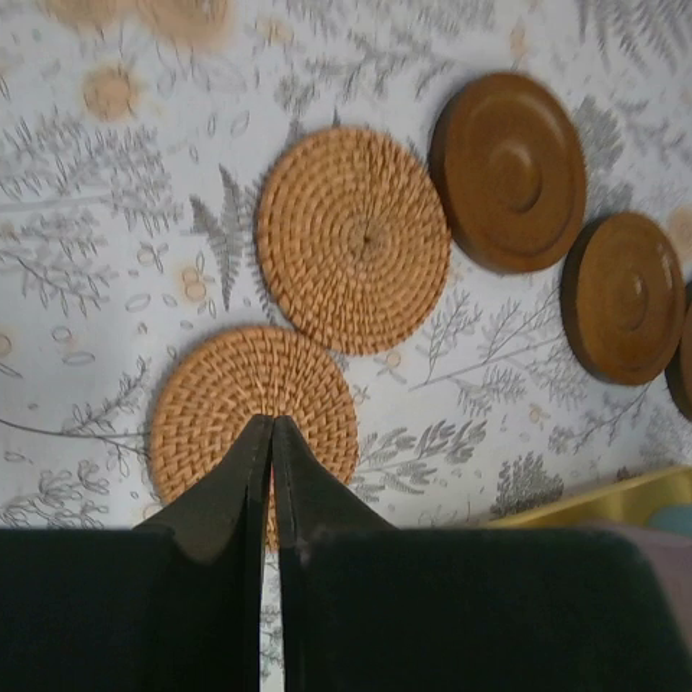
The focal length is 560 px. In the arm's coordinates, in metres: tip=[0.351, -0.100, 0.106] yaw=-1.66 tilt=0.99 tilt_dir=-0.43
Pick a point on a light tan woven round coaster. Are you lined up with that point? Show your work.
Light tan woven round coaster: pixel (237, 404)
Where the gripper would land, going straight down: (176, 406)
Offset right in the picture ≈ 0.027 m
Offset up in the picture ≈ 0.000 m
Picture right, in the arm's axes = (cos(yaw), sin(yaw)) = (cos(-1.66), sin(-1.66)) = (-0.089, -0.996)
Picture up, in the arm's axes = (-sin(yaw), cos(yaw)) = (0.996, -0.089)
Move = offset right · picture right + offset up · picture up = 0.027 · (-0.089, -0.996) + 0.000 · (0.996, -0.089) = (-0.002, -0.027) m
New position = tip + move = (0.351, -0.100) + (-0.002, -0.027) = (0.349, -0.127) m
Distance to move = √((-0.002)² + (-0.027)²) = 0.027 m
Lined up (within 0.02 m)? 0.027 ≥ 0.02, so no
